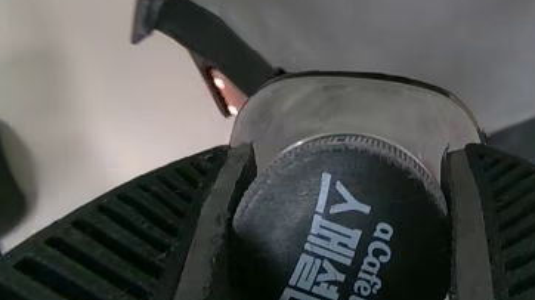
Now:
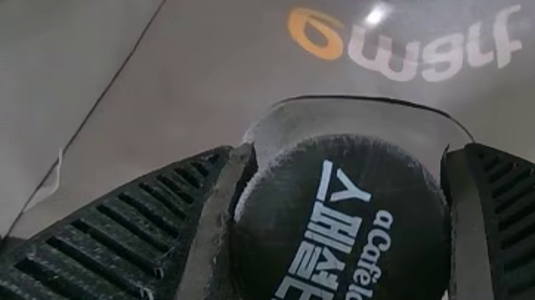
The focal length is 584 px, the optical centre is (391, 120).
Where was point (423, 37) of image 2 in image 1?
out of view
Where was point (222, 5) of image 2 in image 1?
out of view
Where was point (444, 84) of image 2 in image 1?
out of view
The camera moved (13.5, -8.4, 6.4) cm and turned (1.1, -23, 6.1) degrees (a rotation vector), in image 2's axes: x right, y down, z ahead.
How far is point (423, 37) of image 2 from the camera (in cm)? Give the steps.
Match in image 1: out of view, so can't triangulate
Estimated depth: about 35.8 cm
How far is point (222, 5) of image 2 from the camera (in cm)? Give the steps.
Match in image 1: out of view, so can't triangulate
Estimated depth: about 31.7 cm
